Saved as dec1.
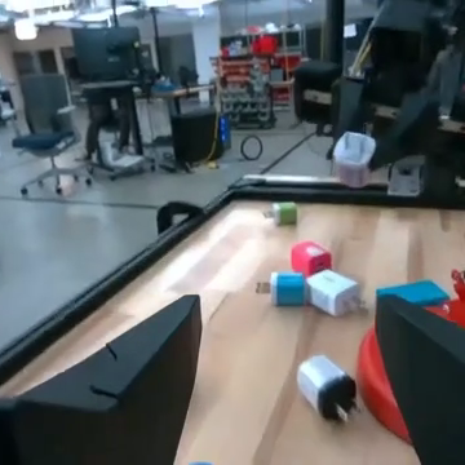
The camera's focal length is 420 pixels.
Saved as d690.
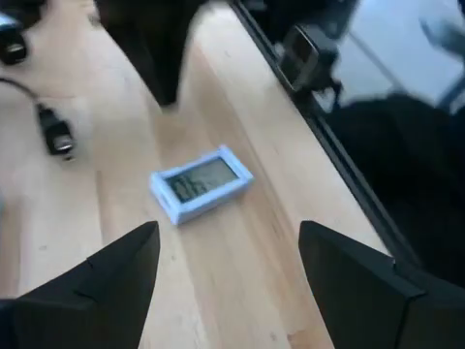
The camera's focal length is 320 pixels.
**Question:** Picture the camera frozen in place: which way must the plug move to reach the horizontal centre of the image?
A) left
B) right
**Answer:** B

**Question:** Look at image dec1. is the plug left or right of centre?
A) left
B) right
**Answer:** B

